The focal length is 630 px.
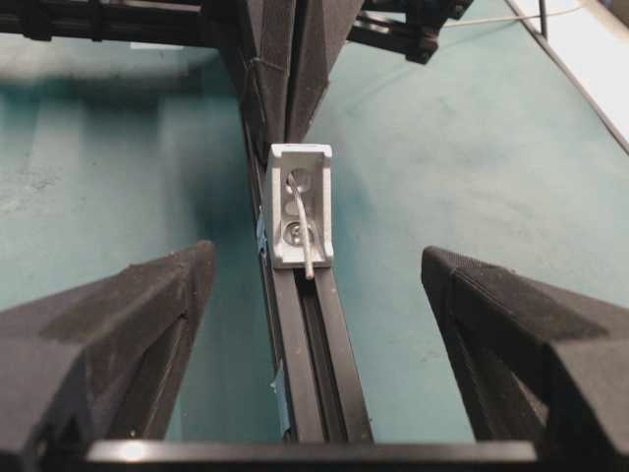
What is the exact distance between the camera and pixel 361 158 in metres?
0.295

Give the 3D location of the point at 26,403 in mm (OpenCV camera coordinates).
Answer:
(-40, 25, 90)

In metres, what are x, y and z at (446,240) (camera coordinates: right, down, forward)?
(0.060, 0.003, 0.264)

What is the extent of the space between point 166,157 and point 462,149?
0.473 ft

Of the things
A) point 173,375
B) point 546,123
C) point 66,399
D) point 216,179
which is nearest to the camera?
point 66,399

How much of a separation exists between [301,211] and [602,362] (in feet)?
0.397

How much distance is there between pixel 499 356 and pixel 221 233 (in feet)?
0.501

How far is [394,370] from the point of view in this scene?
213 mm

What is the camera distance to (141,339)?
0.114 metres

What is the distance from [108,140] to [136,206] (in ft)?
0.147

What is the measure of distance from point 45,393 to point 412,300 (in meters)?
0.166

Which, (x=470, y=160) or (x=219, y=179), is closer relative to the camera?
(x=219, y=179)

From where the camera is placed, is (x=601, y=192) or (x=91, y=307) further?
(x=601, y=192)

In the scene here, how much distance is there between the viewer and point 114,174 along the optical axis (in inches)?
10.31

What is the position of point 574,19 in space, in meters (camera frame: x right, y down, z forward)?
(0.195, -0.155, 0.451)

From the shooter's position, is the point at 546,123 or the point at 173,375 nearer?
the point at 173,375

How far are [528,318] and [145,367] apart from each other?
2.99 inches

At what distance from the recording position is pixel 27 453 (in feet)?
0.288

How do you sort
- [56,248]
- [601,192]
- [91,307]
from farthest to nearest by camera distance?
[601,192]
[56,248]
[91,307]

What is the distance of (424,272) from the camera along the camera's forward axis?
0.537ft

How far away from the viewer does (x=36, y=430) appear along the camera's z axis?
0.288 ft

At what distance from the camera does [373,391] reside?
20.6 cm

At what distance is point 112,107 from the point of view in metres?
0.294
